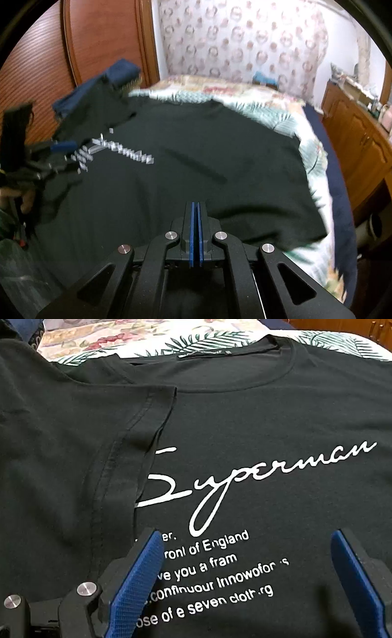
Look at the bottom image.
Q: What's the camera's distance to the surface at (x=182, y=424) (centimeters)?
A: 19.1 cm
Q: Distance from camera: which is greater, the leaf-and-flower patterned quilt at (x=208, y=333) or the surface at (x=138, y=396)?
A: The leaf-and-flower patterned quilt at (x=208, y=333)
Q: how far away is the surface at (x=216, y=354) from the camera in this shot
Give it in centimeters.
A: 27.2 cm
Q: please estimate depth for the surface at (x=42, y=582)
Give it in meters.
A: 0.113 m
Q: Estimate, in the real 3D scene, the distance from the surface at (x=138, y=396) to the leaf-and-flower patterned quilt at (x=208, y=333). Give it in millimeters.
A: 179 mm
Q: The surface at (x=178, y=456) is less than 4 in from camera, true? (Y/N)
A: N
